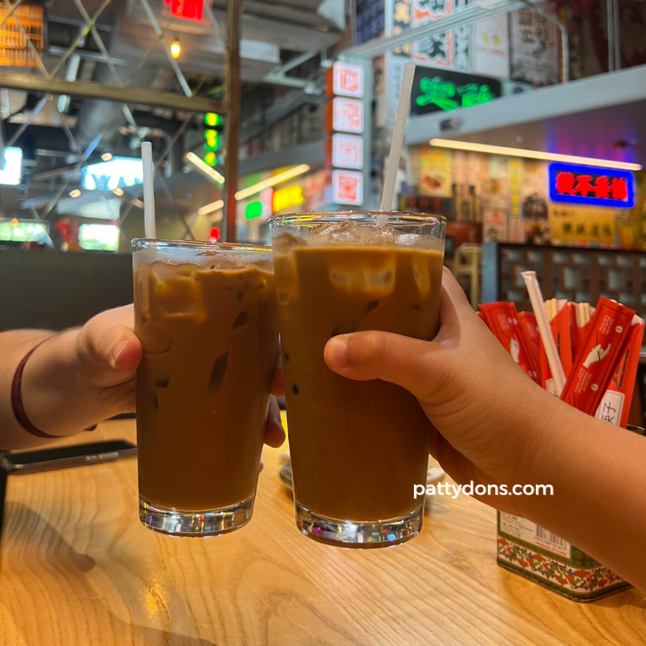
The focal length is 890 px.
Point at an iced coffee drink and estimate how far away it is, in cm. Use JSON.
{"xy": [338, 409], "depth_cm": 42.4}
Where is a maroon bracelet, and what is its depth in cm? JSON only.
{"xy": [19, 400], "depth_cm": 66.9}
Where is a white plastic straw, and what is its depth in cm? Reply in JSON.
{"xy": [396, 142], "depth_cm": 43.1}
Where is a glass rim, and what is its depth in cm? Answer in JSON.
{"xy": [348, 212], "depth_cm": 42.0}
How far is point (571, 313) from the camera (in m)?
0.547
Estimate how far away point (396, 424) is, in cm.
42.9
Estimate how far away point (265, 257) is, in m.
0.471
